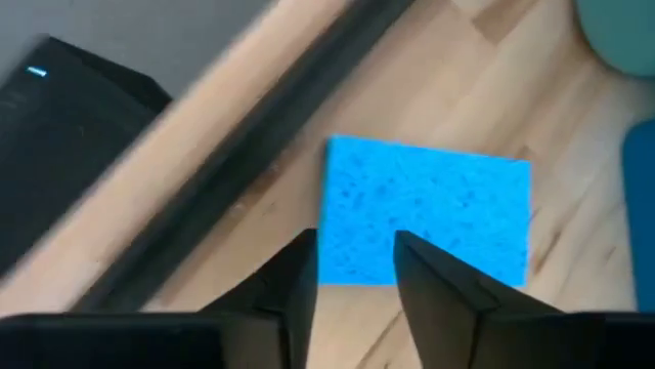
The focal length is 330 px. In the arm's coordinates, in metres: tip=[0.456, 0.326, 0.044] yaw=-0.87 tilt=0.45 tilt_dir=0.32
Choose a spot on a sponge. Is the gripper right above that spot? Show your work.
Sponge: at (425, 221)
Spot straight below the gripper: (345, 239)
Offset right in the image ≈ 0.036 m
Offset up in the image ≈ 0.007 m
Image right, in the arm's axes = (cos(yaw), sin(yaw)) = (cos(-0.87), sin(-0.87)) = (0.645, -0.764)
Image up, in the arm's axes = (-sin(yaw), cos(yaw)) = (0.764, 0.645)
Move = offset right × image right + offset up × image up = 0.036 × (0.645, -0.764) + 0.007 × (0.764, 0.645) = (0.029, -0.023) m
Goal = tip + move = (0.456, 0.326) + (0.029, -0.023) = (0.485, 0.303) m
Length of the move = √(0.029² + (-0.023)²) = 0.037 m
Lined up (within 0.02 m)? 0.037 ≥ 0.02, so no
